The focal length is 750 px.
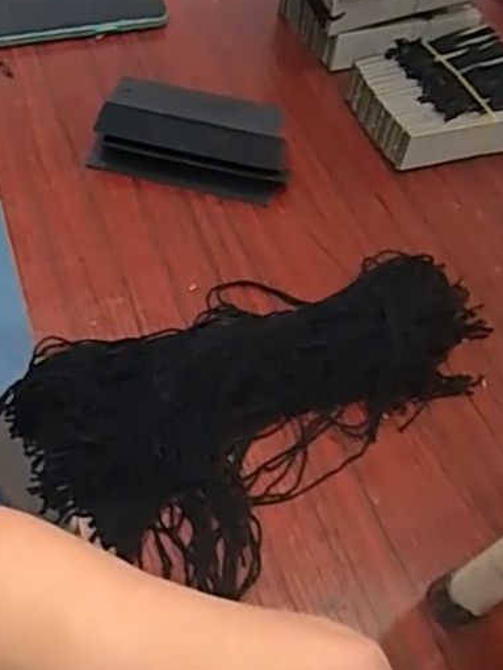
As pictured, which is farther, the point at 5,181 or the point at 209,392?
the point at 5,181

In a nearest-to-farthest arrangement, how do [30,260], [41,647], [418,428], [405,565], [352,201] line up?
[41,647] < [405,565] < [418,428] < [30,260] < [352,201]

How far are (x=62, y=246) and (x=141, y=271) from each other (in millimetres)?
51

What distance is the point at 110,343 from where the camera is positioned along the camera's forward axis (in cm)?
41.7

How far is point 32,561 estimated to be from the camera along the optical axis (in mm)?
226

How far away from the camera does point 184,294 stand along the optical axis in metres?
0.448

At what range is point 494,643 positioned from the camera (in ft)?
1.147

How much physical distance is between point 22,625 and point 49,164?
1.166 ft

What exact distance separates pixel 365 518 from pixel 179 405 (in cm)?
11.0

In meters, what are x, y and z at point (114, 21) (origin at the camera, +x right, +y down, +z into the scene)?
(-0.107, -0.245, 0.577)

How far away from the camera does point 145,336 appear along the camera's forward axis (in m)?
0.417

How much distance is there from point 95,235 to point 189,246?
5.9 cm

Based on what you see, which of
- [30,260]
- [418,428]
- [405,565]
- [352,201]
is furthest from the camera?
[352,201]

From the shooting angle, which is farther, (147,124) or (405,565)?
(147,124)

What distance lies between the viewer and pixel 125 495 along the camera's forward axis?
1.204 feet

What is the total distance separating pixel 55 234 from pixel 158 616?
0.301 metres

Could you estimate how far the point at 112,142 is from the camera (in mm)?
500

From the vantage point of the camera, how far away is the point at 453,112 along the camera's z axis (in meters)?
0.513

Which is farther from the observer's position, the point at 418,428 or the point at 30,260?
the point at 30,260

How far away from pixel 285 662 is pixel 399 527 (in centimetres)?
18.4

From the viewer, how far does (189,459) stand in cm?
37.0

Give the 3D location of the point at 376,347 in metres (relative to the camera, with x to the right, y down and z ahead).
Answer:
(0.066, 0.006, 0.398)

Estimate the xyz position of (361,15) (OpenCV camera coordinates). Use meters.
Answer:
(0.082, -0.237, 0.544)
